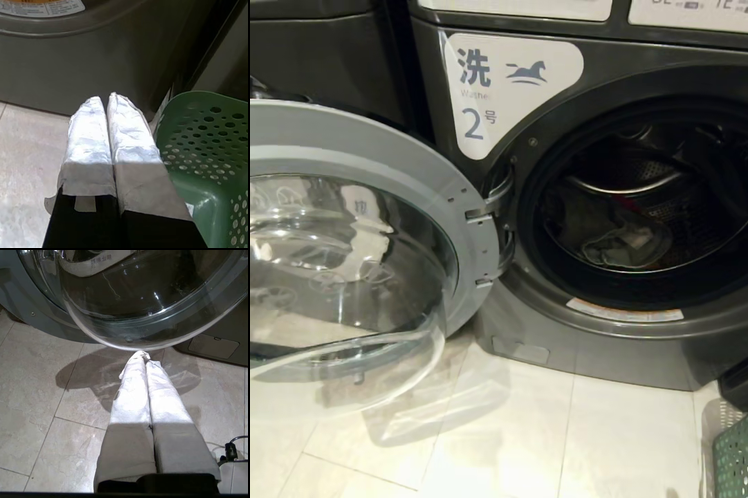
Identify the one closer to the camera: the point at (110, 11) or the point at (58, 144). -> The point at (110, 11), by the look of it.
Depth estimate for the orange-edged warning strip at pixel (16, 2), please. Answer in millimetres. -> 563 mm from the camera.
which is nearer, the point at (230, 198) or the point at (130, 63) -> The point at (130, 63), by the look of it.
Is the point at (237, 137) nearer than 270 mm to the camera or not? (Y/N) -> N
